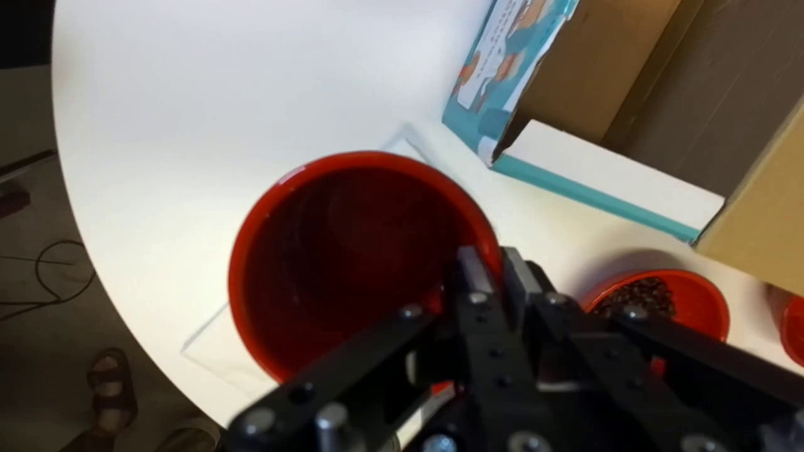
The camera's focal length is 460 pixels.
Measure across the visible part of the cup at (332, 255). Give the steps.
True size ≈ 9.2 cm
Endpoints: (229, 303), (467, 194)
Size in the image = √((467 − 229)² + (303 − 194)²) = 262 px
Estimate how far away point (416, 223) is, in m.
0.228
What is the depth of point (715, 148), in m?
0.306
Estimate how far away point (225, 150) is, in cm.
42.7
